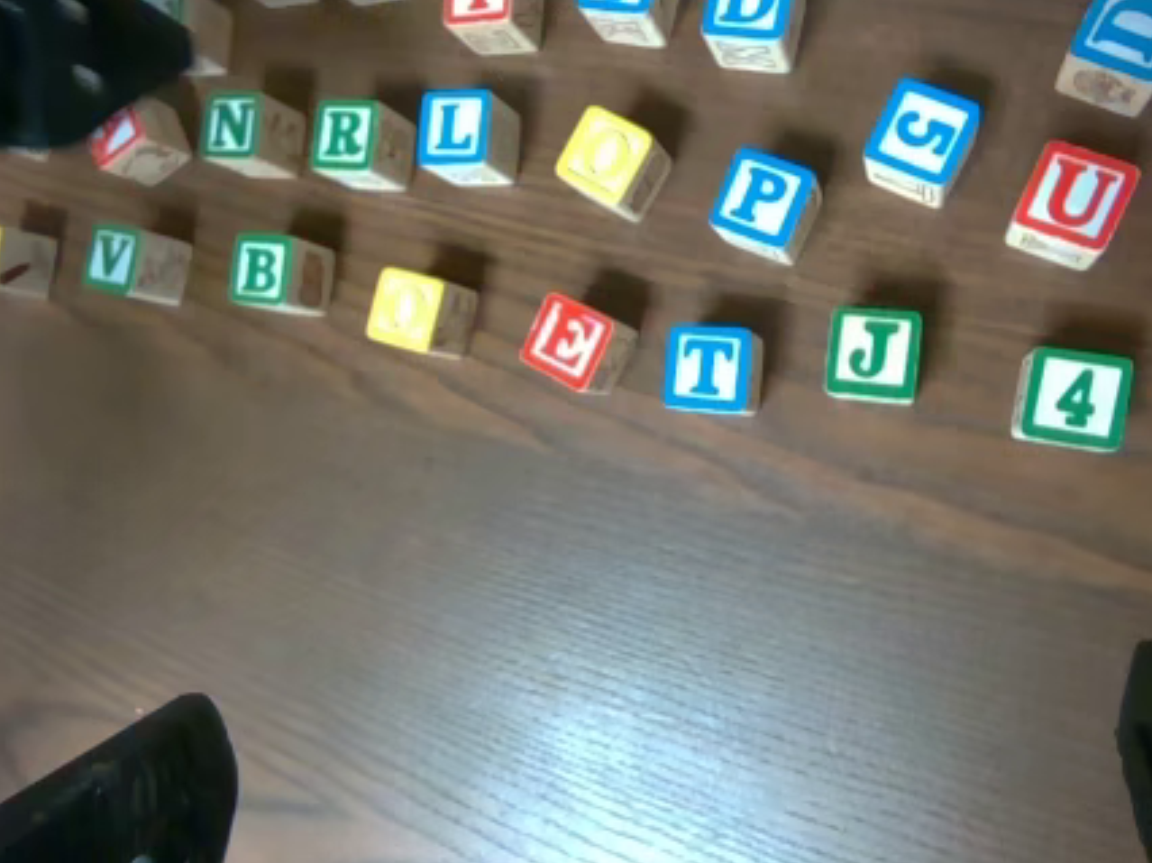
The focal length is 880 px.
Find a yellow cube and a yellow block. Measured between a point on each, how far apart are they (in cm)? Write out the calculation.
Yellow cube: pixel (423, 307), depth ≈ 34.9 cm
Yellow block: pixel (609, 144), depth ≈ 32.8 cm
Difference across the image ≈ 9.5 cm
Depth difference = 34.9 - 32.8 = 2.1 cm
Total distance = √(difference across the image² + depth difference²) = √(9.5² + 2.1²) = 9.7 cm
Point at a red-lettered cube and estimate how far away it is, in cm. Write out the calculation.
Pixel: (1072, 206)
Opposite edges: (1028, 187), (1117, 225)
Size in the image = √((1117 - 1028)² + (225 - 187)²) = 97 px
Physical size ≈ 3.0 cm
Depth = focal length × physical size / size in the image = 880 × 3.0 / 97 = 27.2 cm
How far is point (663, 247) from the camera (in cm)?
35.3
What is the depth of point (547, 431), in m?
0.365
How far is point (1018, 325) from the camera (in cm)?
31.3
